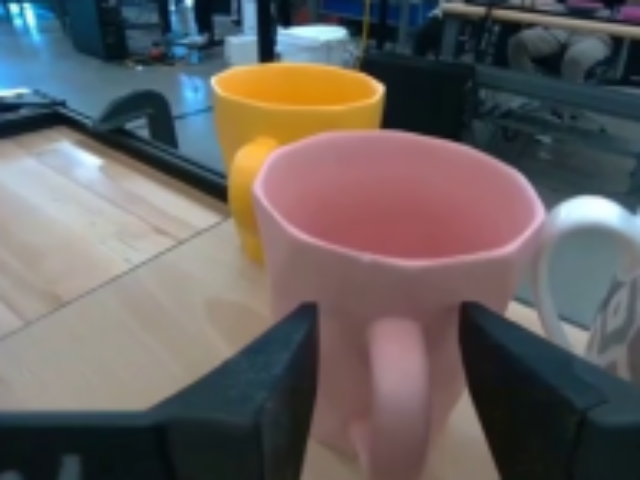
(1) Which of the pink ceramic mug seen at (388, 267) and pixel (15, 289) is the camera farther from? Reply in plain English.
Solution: Pixel (15, 289), I'd say.
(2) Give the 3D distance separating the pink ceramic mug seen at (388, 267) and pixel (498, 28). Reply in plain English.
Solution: 129.1 in
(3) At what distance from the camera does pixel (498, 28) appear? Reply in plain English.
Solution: Somewhere near 110.9 in.
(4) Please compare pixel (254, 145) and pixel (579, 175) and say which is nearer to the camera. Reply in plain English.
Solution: The nearer one is pixel (254, 145).
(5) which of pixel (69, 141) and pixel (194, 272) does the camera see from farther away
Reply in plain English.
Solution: Pixel (69, 141), by depth.
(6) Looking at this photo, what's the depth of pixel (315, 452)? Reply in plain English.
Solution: Somewhere near 6.5 in.
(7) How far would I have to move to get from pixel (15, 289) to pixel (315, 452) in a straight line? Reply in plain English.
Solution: About 9.8 in apart.
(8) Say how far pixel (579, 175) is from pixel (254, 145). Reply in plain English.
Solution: Somewhere around 111.0 in.
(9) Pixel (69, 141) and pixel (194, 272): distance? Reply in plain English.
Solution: Close to 14.3 in.
